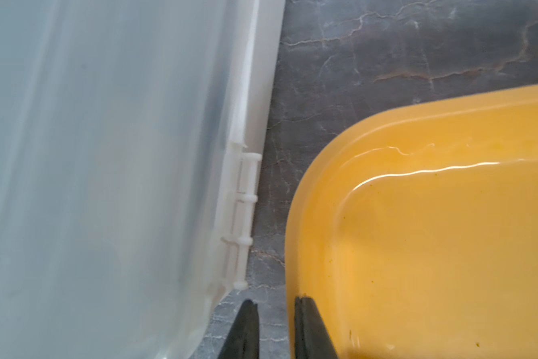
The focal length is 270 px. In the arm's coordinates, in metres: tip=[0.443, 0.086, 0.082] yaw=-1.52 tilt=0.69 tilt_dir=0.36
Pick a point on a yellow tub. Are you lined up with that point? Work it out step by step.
Yellow tub: pixel (470, 245)
Where the gripper would land if it went straight down: (295, 280)
Offset right in the picture ≈ 0.088 m
Offset up in the picture ≈ 0.019 m
Picture right, in the arm's axes = (cos(yaw), sin(yaw)) = (cos(-1.52), sin(-1.52)) = (0.051, -0.999)
Picture up, in the arm's axes = (-sin(yaw), cos(yaw)) = (0.999, 0.051)
Move = offset right * picture right + offset up * picture up = 0.088 * (0.051, -0.999) + 0.019 * (0.999, 0.051) = (0.023, -0.087) m
New position = tip + move = (0.443, 0.086) + (0.023, -0.087) = (0.466, -0.001) m
Length of the move = sqrt(0.023^2 + (-0.087)^2) = 0.090 m
Lined up (within 0.02 m)? 0.090 >= 0.02, so no
